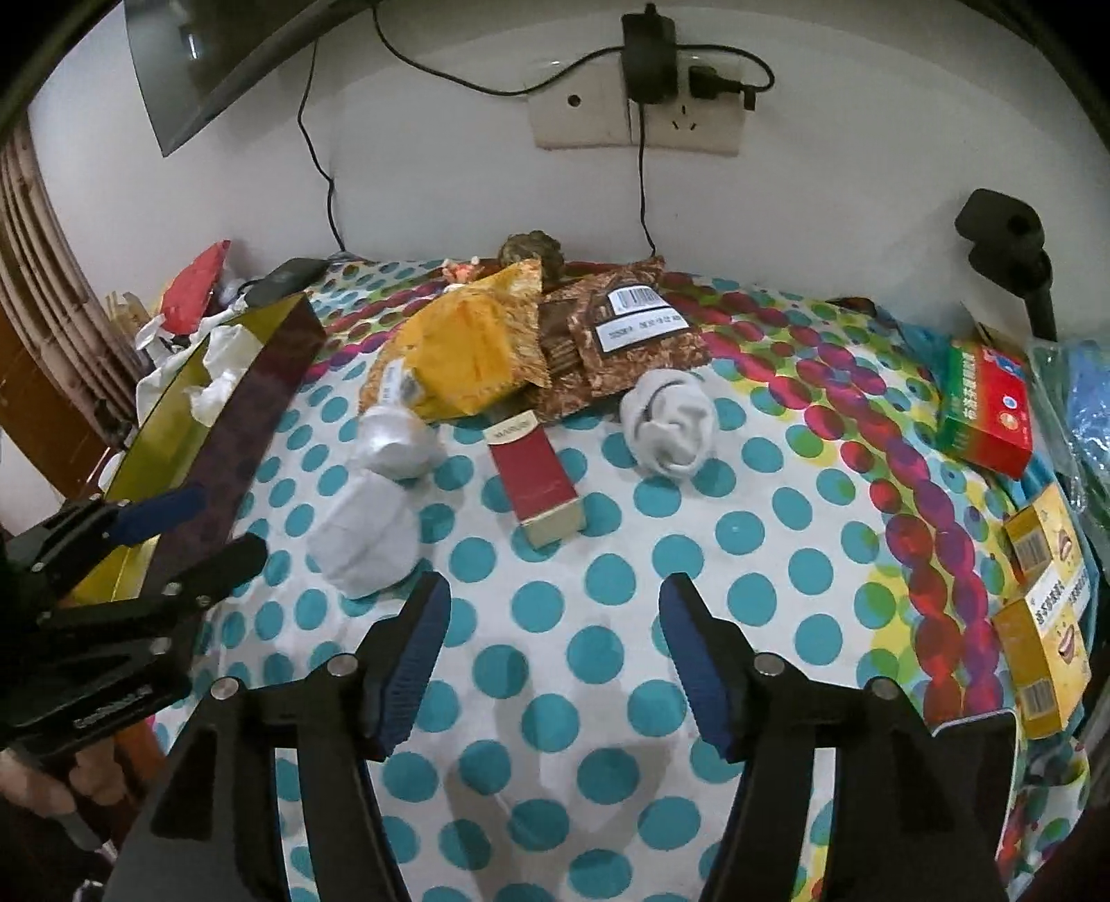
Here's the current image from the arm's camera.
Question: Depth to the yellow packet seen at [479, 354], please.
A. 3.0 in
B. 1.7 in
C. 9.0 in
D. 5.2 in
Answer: C

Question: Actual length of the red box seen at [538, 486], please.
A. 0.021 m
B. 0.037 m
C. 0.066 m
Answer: C

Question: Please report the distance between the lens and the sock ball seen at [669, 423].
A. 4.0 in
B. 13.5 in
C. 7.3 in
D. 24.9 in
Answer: C

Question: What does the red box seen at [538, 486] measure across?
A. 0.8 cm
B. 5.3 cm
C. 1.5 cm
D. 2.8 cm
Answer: D

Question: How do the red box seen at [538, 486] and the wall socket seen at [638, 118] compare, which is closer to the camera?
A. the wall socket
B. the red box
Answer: B

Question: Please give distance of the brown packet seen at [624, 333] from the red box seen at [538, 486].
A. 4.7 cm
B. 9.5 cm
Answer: B

